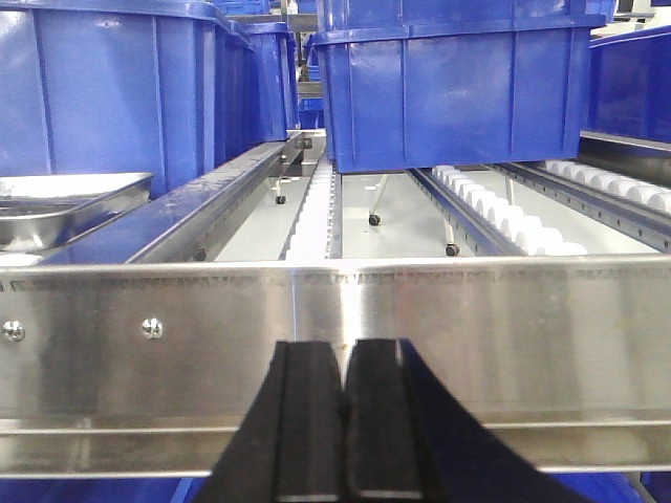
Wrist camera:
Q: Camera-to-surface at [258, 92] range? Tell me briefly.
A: Somewhere near 33.9 in.
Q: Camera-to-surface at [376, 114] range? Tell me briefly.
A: Somewhere near 25.6 in.
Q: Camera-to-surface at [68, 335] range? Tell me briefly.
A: Somewhere near 8.4 in.
